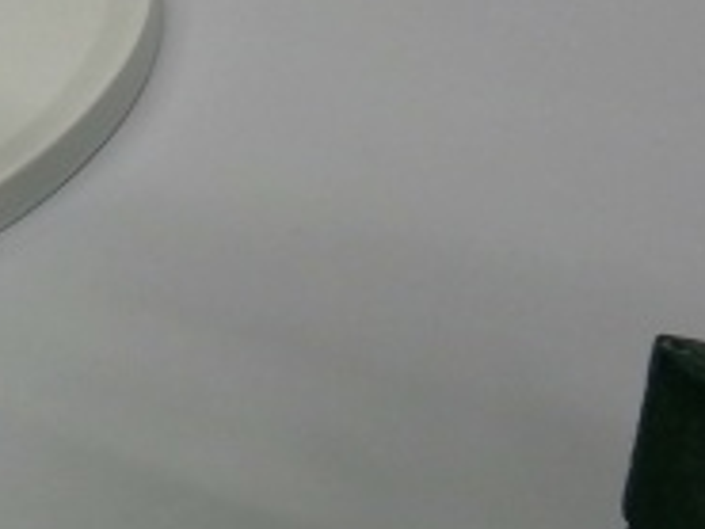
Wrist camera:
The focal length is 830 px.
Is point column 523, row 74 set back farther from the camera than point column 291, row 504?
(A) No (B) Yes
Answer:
B
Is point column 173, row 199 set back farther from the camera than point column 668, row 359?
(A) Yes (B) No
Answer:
A
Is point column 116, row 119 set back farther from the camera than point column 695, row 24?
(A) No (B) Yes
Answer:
A
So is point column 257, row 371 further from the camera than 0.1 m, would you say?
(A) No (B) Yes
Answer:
B
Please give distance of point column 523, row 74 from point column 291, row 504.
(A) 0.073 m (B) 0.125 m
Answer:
B
